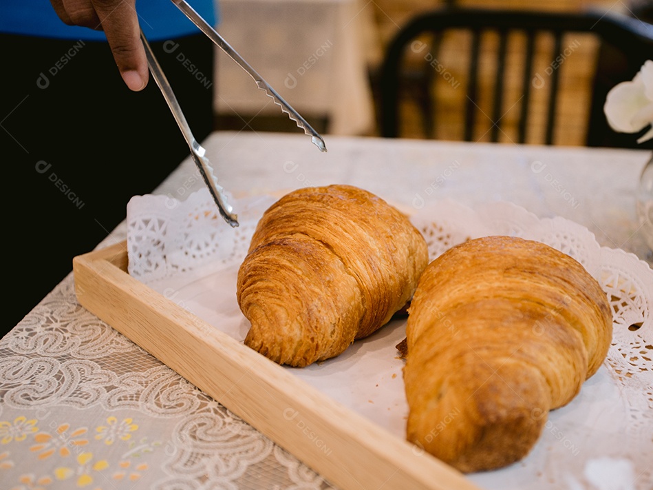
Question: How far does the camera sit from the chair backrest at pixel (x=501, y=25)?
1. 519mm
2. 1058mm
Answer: 2. 1058mm

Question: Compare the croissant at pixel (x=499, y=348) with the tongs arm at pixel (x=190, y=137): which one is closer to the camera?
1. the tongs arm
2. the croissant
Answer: 2. the croissant

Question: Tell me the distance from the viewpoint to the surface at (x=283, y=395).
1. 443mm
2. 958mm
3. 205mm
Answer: 1. 443mm

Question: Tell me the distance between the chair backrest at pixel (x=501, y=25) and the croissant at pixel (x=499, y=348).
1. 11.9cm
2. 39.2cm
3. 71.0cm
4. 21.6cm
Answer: 3. 71.0cm

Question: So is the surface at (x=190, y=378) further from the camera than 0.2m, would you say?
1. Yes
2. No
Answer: 1. Yes

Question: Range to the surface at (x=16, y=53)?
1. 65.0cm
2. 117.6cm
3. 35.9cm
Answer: 1. 65.0cm

